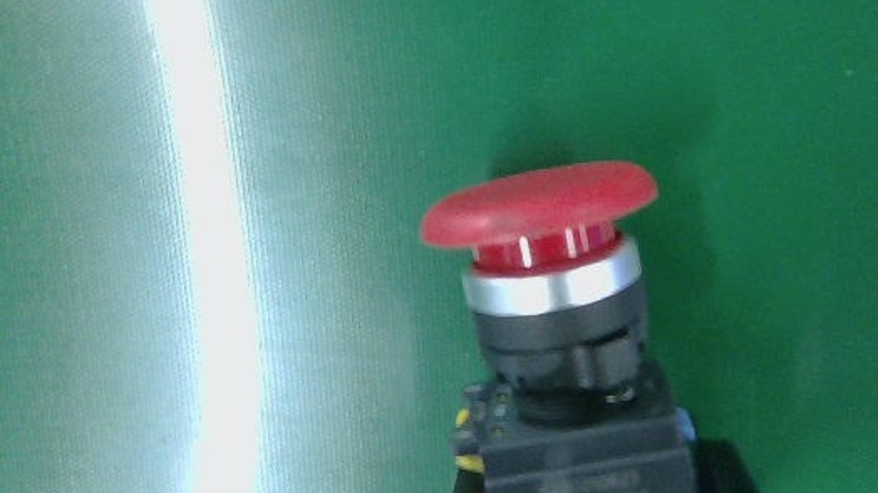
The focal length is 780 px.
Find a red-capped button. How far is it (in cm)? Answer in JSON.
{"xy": [533, 222], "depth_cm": 12.6}
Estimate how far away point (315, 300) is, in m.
0.159
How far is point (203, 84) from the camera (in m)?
0.153
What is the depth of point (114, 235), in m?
0.158
